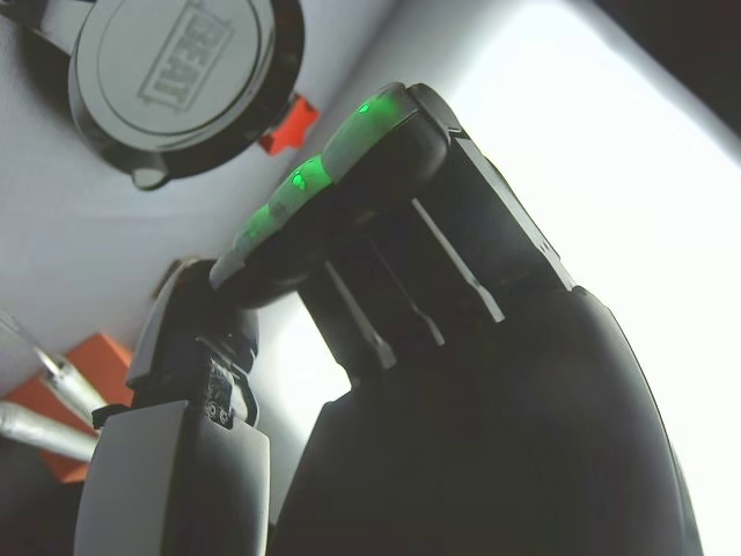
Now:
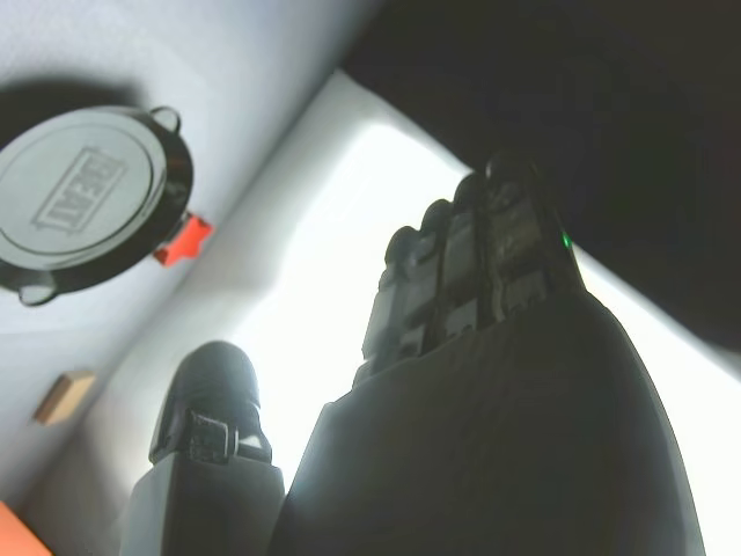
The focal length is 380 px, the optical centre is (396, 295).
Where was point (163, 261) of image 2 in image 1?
[269, 149]
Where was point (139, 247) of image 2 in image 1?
[246, 132]
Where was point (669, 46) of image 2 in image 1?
out of view
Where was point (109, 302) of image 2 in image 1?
[217, 191]
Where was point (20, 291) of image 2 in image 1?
[132, 173]
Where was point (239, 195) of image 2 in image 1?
[347, 74]
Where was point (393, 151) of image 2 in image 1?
[540, 17]
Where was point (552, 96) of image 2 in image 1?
out of view
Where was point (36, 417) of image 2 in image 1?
[155, 296]
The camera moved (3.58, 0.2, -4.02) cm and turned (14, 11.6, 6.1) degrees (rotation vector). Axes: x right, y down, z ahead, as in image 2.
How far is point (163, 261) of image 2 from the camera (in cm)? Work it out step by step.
In image 1: (269, 149)
Lens distortion: small
Without the rotation = (269, 149) rotated by (-14, -11.6, -6.1) degrees = (176, 258)
Parallax in x = 176 - 163 = 13 px
Pixels from centre = 176 - 396 = -220 px
Depth = (focal length · move right - pixels from centre · move ahead) / parallax = (380 · 3.58 - (-220) · (-4.02)) / 13 = (1360.4 - 884.4) / 13 = 476 / 13 = 36.6 cm
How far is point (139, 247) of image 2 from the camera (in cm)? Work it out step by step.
In image 1: (246, 132)
Lens distortion: small
Without the rotation = (246, 132) rotated by (-14, -11.6, -6.1) degrees = (150, 243)
Parallax in x = 150 - 139 = 11 px
Pixels from centre = 150 - 396 = -246 px
Depth = (focal length · move right - pixels from centre · move ahead) / parallax = (380 · 3.58 - (-246) · (-4.02)) / 11 = (1360.4 - 988.92) / 11 = 371.48 / 11 = 33.8 cm
